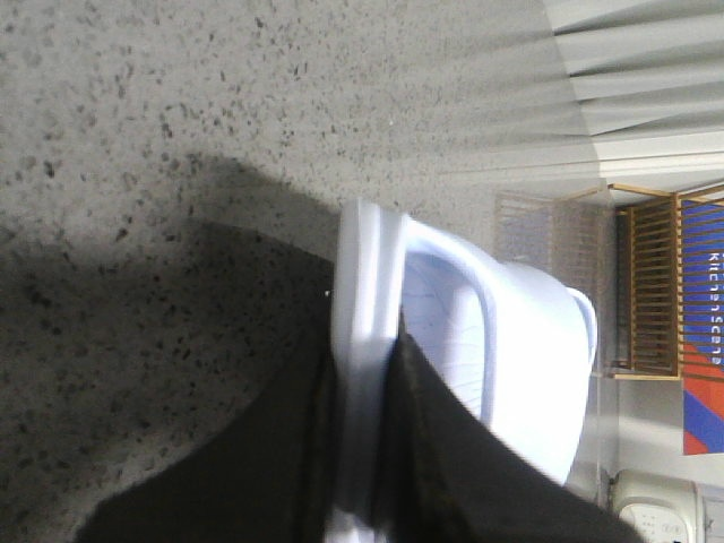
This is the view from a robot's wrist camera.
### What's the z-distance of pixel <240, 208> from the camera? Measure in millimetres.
160 millimetres.

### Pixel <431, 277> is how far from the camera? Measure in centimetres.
It's 19.3 centimetres away.

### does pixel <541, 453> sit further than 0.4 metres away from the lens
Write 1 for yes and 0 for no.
0

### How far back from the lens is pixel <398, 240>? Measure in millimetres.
118 millimetres.

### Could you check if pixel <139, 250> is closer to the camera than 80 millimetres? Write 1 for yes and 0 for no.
0

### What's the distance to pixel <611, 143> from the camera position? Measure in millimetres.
Estimated at 1039 millimetres.

